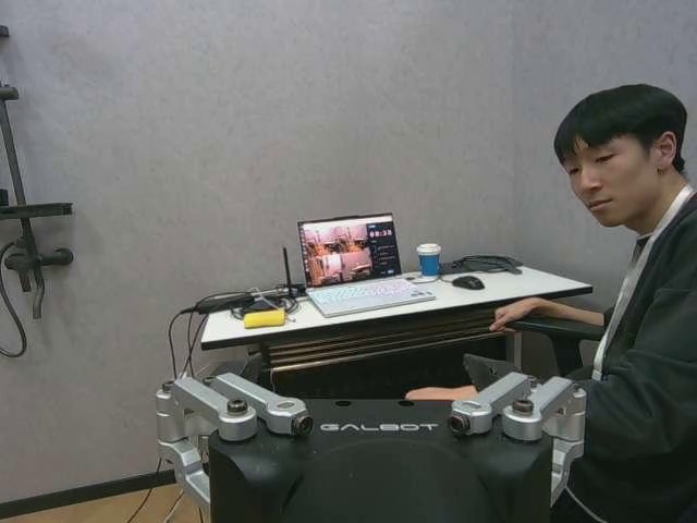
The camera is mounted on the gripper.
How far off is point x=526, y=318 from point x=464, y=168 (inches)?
32.0 inches.

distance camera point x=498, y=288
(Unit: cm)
138.2 centimetres.

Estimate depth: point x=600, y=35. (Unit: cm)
128.3 centimetres.

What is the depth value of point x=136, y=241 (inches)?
59.2 inches.

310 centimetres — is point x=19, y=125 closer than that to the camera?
Yes.

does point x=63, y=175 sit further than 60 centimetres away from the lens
Yes.

